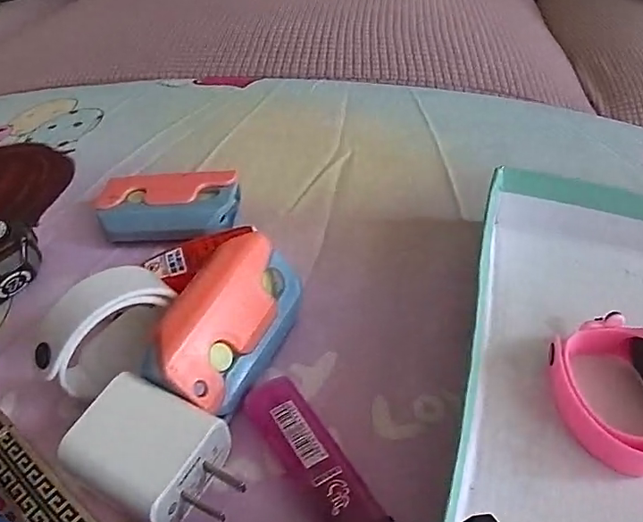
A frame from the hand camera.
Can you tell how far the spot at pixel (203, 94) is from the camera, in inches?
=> 15.0 inches
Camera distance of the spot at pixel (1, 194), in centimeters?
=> 30.3 centimeters
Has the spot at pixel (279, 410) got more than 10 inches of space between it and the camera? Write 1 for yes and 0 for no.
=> 0
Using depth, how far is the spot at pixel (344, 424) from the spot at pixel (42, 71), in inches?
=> 20.2 inches
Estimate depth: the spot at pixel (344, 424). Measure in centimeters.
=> 18.5 centimeters
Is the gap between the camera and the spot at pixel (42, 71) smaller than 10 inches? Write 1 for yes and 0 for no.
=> 0
